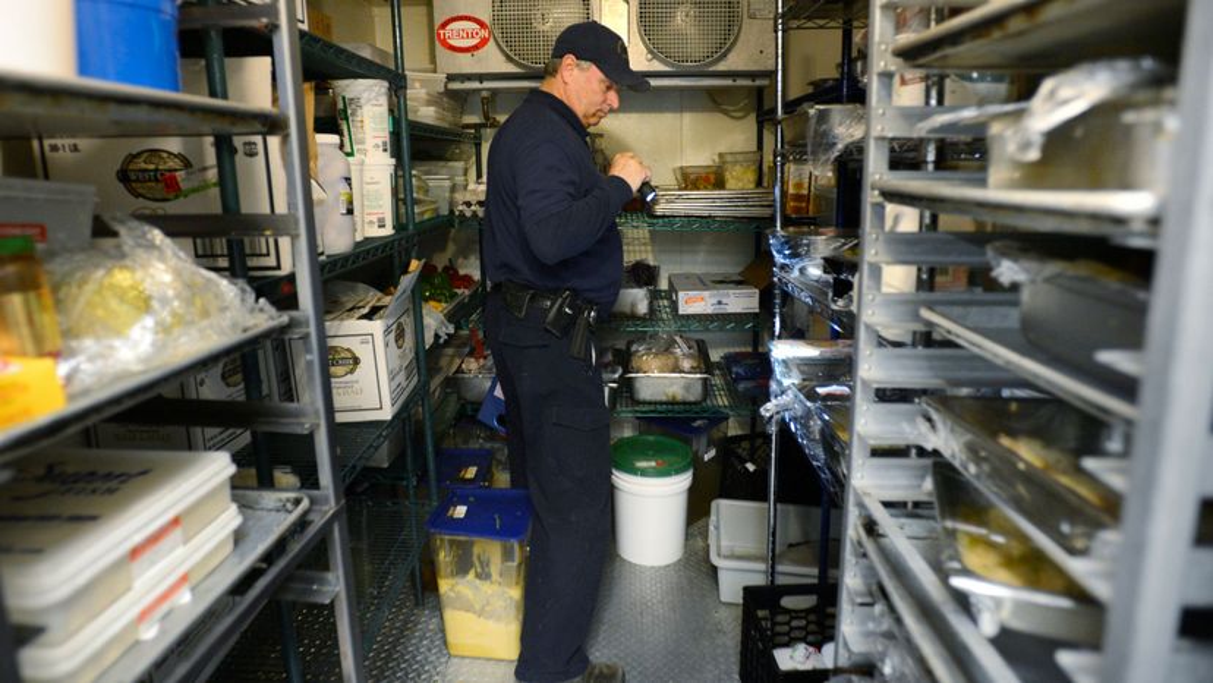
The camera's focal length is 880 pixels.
Which object has the greater depth, the clear plastic bag of food at pixel (141, 307) or the white cardboard box at pixel (188, 169)?
A) the white cardboard box B) the clear plastic bag of food
Answer:
A
How far is the green bucket with white lid at pixel (651, 497) located from the white cardboard box at pixel (188, 169)?
A) 2 ft B) 4 ft C) 1 ft D) 6 ft
Answer:
D
Tell me which of the baking tray at pixel (1030, 460) and the green bucket with white lid at pixel (651, 497) sits nearer to the lens.
A) the green bucket with white lid B) the baking tray
Answer:
B
